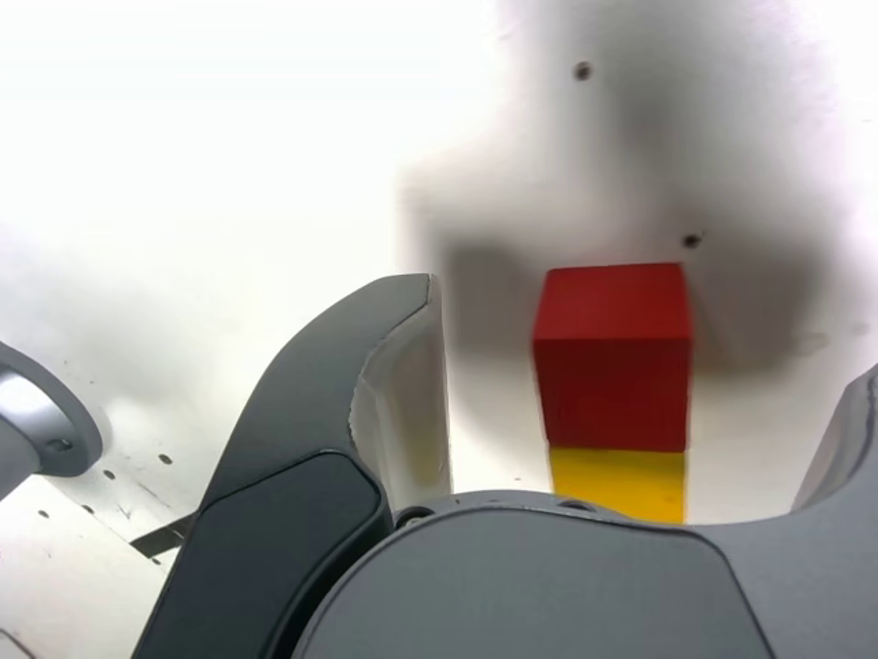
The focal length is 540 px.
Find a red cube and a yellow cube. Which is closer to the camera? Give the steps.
Red cube: pixel (613, 354), depth ≈ 14.1 cm
Yellow cube: pixel (618, 483), depth ≈ 16.4 cm
Compare the depths: 14.1 < 16.4
Answer: red cube
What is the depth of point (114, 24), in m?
0.17
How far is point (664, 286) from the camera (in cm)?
15.3
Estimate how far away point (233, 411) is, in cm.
27.2
